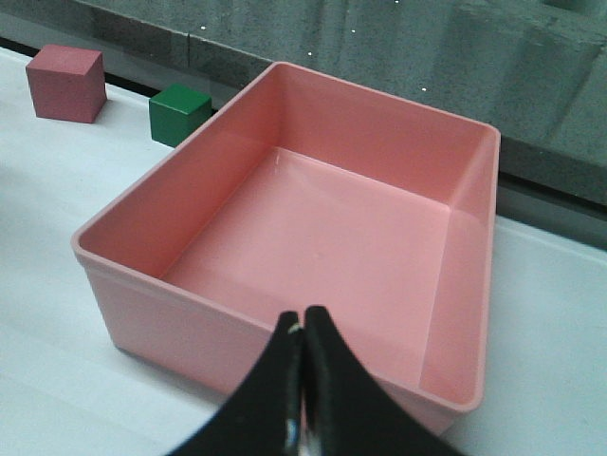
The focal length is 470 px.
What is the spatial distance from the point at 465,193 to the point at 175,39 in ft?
1.163

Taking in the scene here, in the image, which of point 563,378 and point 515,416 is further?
point 563,378

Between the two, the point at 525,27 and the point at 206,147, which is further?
the point at 525,27

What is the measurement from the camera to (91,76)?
1.665 ft

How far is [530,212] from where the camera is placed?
20.31 inches

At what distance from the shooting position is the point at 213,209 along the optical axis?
437 millimetres

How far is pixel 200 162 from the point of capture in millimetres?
380

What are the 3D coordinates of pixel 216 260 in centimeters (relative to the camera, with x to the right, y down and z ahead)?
(-7.1, 3.7, 39.7)

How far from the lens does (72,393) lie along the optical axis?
0.300 m

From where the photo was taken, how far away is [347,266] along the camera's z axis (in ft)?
1.380

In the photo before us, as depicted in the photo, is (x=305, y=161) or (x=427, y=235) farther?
(x=305, y=161)

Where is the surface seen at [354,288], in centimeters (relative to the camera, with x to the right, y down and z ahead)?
(4.6, 6.1, 40.2)

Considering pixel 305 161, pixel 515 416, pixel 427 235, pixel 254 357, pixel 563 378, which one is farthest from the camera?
pixel 305 161

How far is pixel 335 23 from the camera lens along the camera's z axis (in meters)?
0.637

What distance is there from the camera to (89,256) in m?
0.259

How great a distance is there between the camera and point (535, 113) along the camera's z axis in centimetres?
52.3

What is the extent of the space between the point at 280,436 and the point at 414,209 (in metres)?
0.456

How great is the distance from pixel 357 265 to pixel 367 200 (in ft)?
0.323

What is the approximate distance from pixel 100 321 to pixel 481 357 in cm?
25.9

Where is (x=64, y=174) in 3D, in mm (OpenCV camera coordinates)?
(-231, -42, 460)

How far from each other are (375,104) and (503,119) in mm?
141

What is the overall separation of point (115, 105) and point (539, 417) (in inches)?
20.91

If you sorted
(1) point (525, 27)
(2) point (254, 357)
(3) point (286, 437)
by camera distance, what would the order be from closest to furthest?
(3) point (286, 437)
(2) point (254, 357)
(1) point (525, 27)
